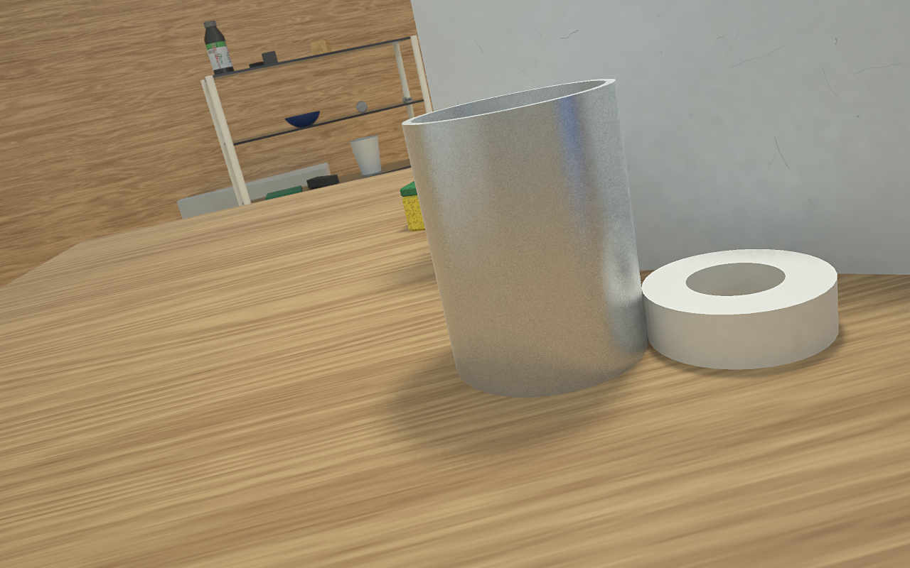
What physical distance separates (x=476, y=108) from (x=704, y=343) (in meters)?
0.12

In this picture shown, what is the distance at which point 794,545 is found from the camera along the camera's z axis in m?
0.14

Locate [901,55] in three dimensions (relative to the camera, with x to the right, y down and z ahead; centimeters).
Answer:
(15.2, -7.8, 23.1)

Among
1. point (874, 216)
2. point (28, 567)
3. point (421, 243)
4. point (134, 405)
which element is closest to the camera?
point (28, 567)

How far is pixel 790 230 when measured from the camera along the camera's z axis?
272 millimetres

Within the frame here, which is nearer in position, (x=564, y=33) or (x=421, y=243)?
(x=564, y=33)

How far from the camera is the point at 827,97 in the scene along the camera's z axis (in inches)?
9.75

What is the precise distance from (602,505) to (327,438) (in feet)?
0.32

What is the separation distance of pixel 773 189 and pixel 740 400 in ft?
0.37

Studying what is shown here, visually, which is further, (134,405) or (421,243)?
(421,243)

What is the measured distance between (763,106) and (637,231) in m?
0.07

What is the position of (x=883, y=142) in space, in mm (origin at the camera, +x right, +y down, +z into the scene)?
(153, -51, 243)

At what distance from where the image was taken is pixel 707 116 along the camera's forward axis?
274 mm

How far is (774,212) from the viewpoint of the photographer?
273 millimetres

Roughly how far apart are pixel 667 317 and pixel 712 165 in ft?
0.30

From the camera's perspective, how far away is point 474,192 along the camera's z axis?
204 millimetres

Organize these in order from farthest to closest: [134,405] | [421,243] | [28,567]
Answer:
[421,243]
[134,405]
[28,567]

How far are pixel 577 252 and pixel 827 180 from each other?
0.389ft

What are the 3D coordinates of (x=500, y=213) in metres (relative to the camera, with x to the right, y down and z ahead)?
(0.014, -0.021, 0.204)

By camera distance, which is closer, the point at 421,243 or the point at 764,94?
the point at 764,94

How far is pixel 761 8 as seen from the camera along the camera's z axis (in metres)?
0.25

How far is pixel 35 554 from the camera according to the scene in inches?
7.70

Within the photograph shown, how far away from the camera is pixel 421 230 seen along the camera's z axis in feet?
1.59
